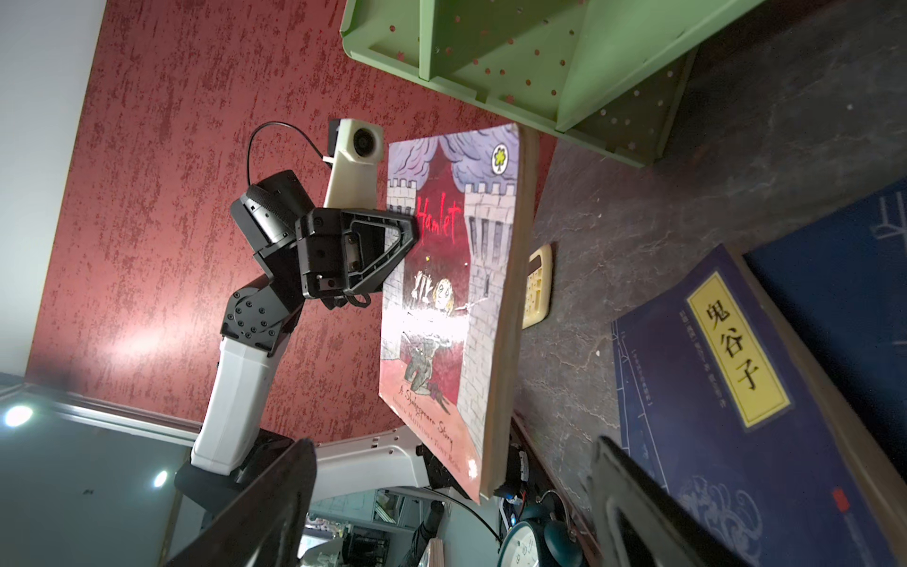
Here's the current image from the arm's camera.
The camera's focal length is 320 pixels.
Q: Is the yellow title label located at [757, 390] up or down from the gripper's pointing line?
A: In the gripper's frame, the vertical direction toward the yellow title label located at [757, 390] is down.
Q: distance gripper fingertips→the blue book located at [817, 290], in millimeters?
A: The blue book located at [817, 290] is 228 millimeters away.
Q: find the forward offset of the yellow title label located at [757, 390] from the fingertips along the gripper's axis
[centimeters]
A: 7.2 centimeters along the approach axis.
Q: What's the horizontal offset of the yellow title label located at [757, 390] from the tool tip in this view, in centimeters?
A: 17.3 centimeters right, more or less.
